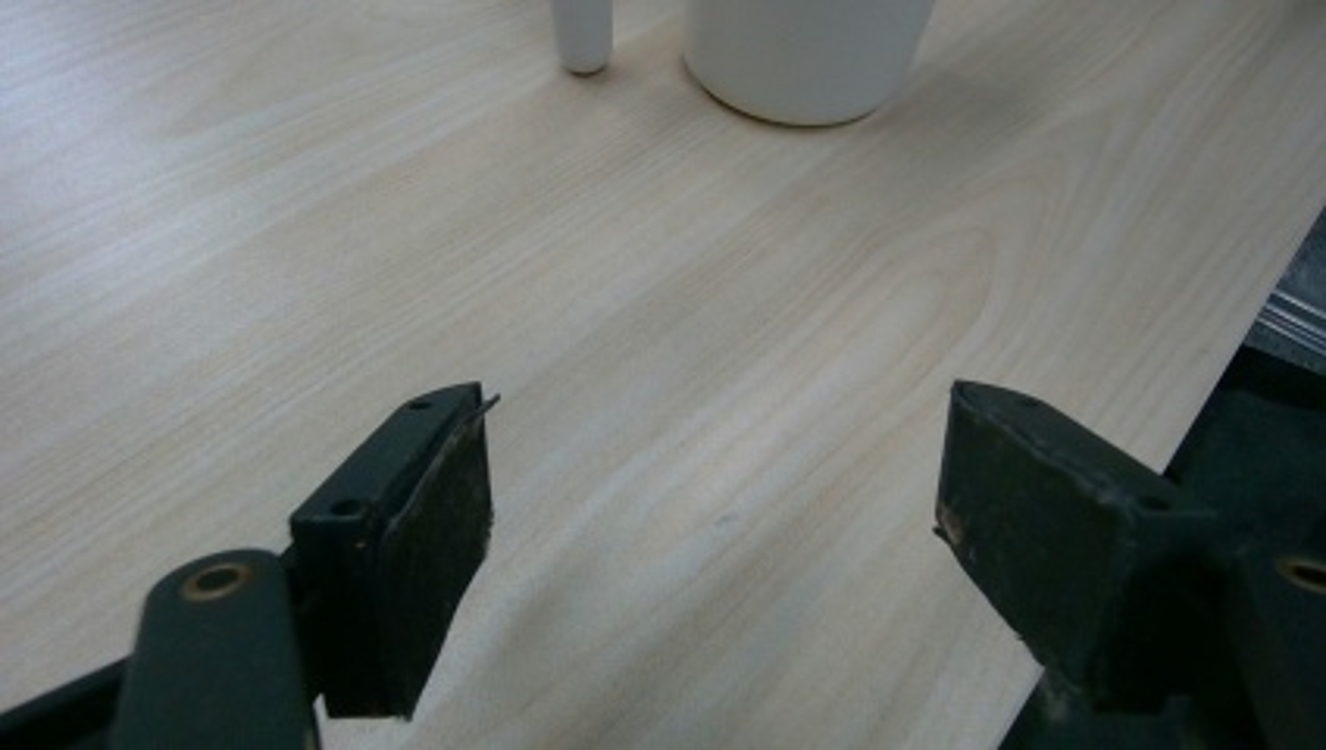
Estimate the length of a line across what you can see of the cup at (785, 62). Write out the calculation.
True size: about 6.5 cm
Endpoints: (686, 62), (908, 62)
Size in pixels = 908 - 686 = 222 px
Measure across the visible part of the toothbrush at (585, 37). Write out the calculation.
True size: about 1.6 cm
Endpoints: (558, 37), (611, 37)
Size in pixels = 611 - 558 = 53 px
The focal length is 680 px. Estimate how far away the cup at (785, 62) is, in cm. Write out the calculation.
Depth = focal length * true size / size in pixels = 680 * 6.5 / 222 = 19.9 cm
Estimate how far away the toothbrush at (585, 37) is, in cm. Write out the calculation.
Depth = focal length * true size / size in pixels = 680 * 1.6 / 53 = 20.5 cm
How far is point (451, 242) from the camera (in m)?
0.172
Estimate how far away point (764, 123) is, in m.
0.204
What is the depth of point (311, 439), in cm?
14.0
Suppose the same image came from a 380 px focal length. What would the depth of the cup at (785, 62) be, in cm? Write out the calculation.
Depth = focal length * true size / size in pixels = 380 * 6.5 / 222 = 11.1 cm
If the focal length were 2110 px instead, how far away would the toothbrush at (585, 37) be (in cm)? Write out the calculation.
Depth = focal length * true size / size in pixels = 2110 * 1.6 / 53 = 63.7 cm
